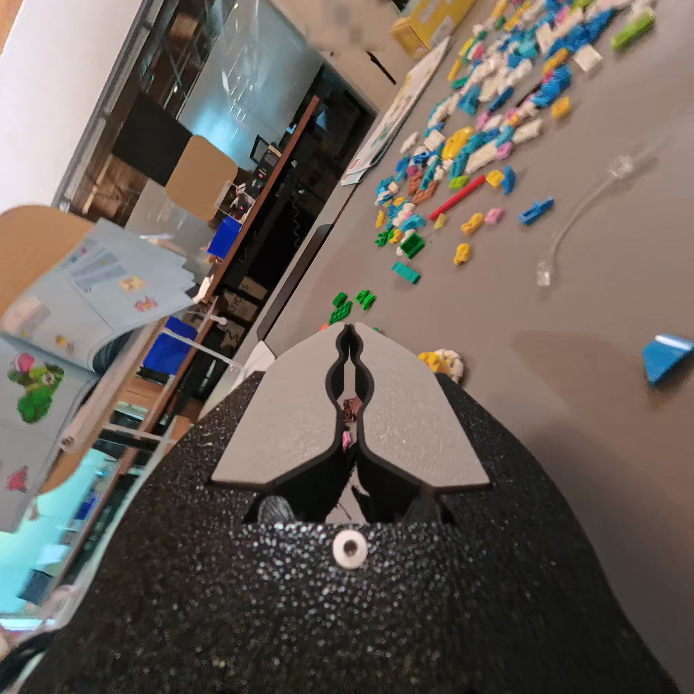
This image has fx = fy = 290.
Q: How much extra distance from the camera does the surface at (458, 232) have compared with the surface at (561, 191)?
A) 6 cm B) 11 cm C) 3 cm D) 2 cm
A: A
Q: If you stretched a string from the surface at (254, 458) straight to the surface at (561, 191), how long would it be?
A) 19 cm B) 35 cm
A: A
Q: which of the surface at (100, 121) and the surface at (254, 458) does the camera see from farther away
A) the surface at (100, 121) B) the surface at (254, 458)
A: A
Q: please estimate depth for the surface at (182, 358)
A) 175 cm B) 82 cm C) 375 cm
A: A
Q: What's the depth to the surface at (518, 364)?
A) 6 cm B) 13 cm C) 58 cm D) 27 cm
A: B
Q: Could you tell me how far apart the surface at (662, 165) and the surface at (458, 232) really are?
A) 10 cm B) 5 cm
A: A
Q: How far is it from the surface at (100, 121) over to the surface at (182, 358)?
A) 293 cm B) 155 cm
A: A
Q: What is the depth value of the surface at (662, 165)?
A) 12 cm B) 4 cm C) 7 cm D) 19 cm
A: A
